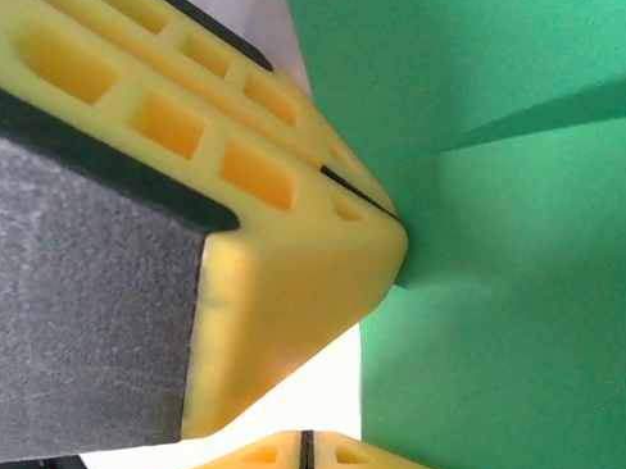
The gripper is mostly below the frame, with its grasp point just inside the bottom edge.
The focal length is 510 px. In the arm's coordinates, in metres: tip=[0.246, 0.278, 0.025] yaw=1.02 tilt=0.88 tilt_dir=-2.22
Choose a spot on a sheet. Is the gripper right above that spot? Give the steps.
Sheet: at (538, 338)
Spot straight below the gripper: (364, 423)
Gap right in the image ~ 0.030 m
Gap up in the image ~ 0.033 m
Image right, in the arm's axes = (cos(yaw), sin(yaw)) = (cos(1.02), sin(1.02)) = (0.523, 0.852)
Image up, in the arm's axes = (-sin(yaw), cos(yaw)) = (-0.852, 0.523)
Move = gap right * image right + gap up * image up = 0.030 * (0.523, 0.852) + 0.033 * (-0.852, 0.523) = (-0.012, 0.043) m
Goal = tip + move = (0.246, 0.278) + (-0.012, 0.043) = (0.234, 0.321) m
Distance to move = sqrt((-0.012)**2 + 0.043**2) = 0.045 m
Lined up (within 0.02 m)? 0.045 >= 0.02, so no
